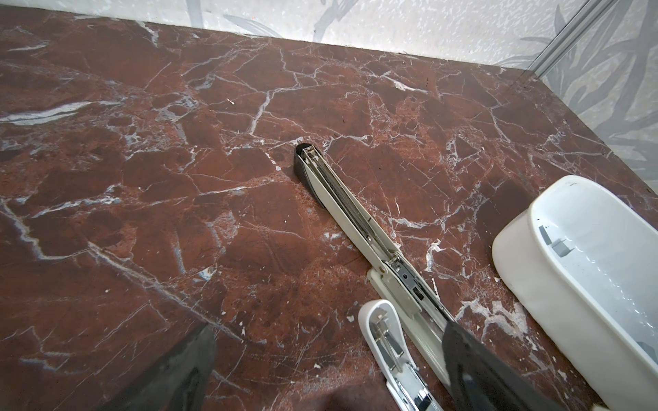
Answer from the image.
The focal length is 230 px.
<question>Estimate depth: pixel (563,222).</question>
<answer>around 29.3 cm</answer>
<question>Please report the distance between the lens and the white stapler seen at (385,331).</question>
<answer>around 17.0 cm</answer>
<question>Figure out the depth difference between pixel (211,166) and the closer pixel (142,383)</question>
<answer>around 17.4 cm</answer>
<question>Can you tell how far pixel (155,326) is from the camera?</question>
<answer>around 16.4 cm</answer>
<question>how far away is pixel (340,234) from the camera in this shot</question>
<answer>around 23.2 cm</answer>
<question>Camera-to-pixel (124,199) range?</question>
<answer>around 20.2 cm</answer>
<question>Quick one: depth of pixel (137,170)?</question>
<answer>around 21.8 cm</answer>
